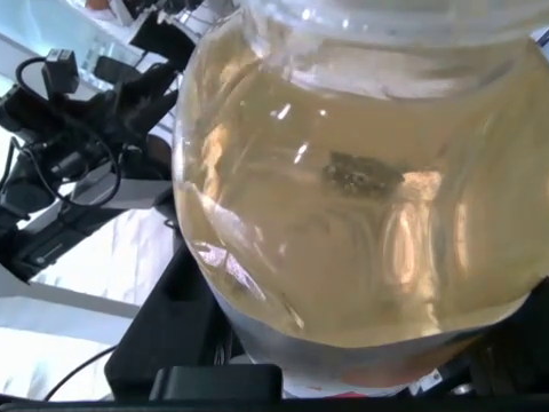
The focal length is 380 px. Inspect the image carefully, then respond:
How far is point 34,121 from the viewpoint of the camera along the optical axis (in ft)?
1.57

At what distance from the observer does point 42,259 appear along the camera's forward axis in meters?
0.56

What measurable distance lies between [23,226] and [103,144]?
190mm

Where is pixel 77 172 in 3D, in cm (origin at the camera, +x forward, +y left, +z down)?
(53.0, 26.6, -4.6)

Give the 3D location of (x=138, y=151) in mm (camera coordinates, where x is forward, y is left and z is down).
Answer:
(548, 190, -77)

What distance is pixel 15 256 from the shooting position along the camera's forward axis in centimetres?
55.6

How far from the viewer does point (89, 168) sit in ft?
1.75

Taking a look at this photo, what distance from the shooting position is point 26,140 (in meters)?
0.49

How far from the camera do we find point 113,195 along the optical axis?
534 mm

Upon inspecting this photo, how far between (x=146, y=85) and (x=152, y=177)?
0.13 metres

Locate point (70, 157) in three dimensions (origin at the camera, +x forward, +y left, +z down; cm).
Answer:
(51.6, 26.8, -6.4)

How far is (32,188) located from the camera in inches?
20.64

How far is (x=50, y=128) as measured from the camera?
49.3 centimetres

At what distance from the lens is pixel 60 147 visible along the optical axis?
1.683 ft
